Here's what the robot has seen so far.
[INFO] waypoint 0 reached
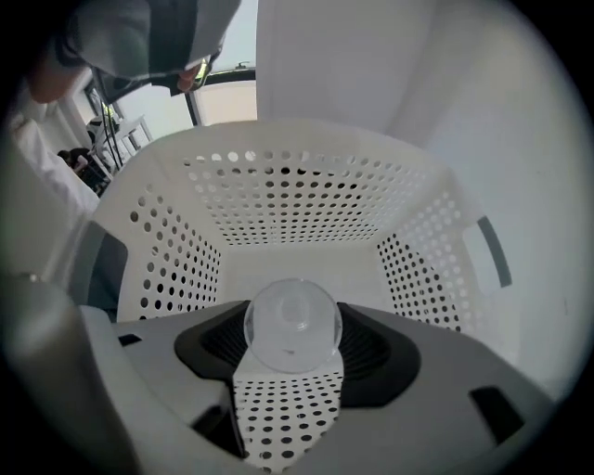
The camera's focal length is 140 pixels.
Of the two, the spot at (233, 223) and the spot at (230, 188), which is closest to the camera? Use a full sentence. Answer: The spot at (233, 223) and the spot at (230, 188) differ in depth, and the closer of them is the spot at (230, 188).
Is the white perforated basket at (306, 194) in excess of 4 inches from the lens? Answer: Yes
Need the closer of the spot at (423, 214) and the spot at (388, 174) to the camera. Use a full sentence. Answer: Between the spot at (423, 214) and the spot at (388, 174), the lens is nearest to the spot at (388, 174).
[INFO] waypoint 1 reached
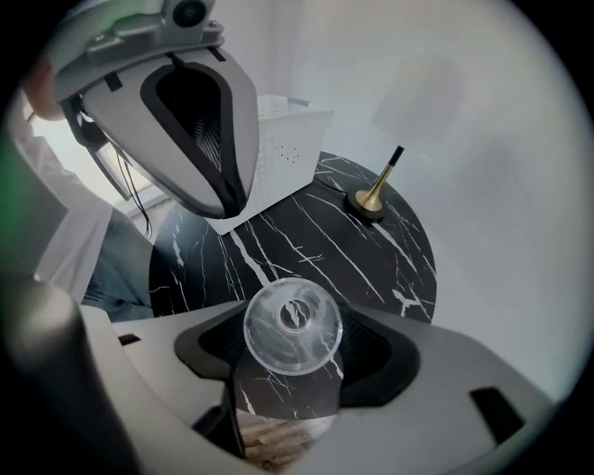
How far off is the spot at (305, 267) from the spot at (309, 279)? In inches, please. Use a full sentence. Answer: Going straight from the spot at (309, 279) to the spot at (305, 267) covers 1.1 inches.
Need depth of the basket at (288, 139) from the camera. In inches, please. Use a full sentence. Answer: The range from the camera to the basket at (288, 139) is 9.2 inches.
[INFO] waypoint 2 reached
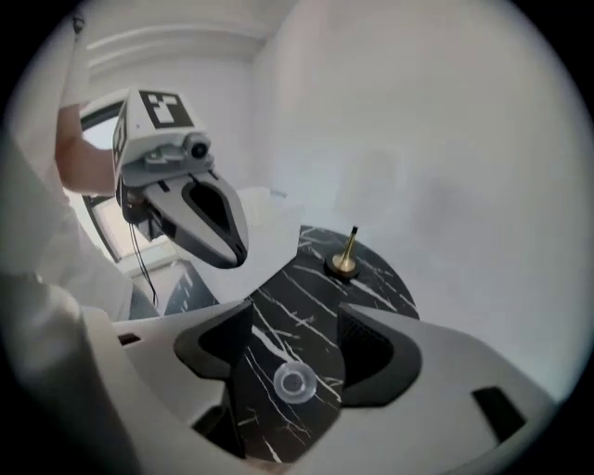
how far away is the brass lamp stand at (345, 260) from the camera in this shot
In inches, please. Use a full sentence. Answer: The range from the camera to the brass lamp stand at (345, 260) is 18.2 inches.
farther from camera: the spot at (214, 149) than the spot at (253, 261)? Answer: Yes
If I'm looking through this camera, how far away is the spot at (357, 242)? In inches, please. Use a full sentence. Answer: The camera sees the spot at (357, 242) at a depth of 25.1 inches.
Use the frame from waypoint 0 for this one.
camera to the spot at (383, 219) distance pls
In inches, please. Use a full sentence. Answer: Seen from the camera, the spot at (383, 219) lies at a depth of 8.7 inches.
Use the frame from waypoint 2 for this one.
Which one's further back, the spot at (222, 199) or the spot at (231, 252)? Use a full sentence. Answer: Measured from the camera, the farther of the spot at (222, 199) and the spot at (231, 252) is the spot at (222, 199).
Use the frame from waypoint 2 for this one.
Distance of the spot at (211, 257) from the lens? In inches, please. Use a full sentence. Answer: The distance between the lens and the spot at (211, 257) is 4.2 inches.
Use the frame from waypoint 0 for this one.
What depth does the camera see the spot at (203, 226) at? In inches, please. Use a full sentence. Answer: The spot at (203, 226) lies at roughly 6.8 inches from the camera.
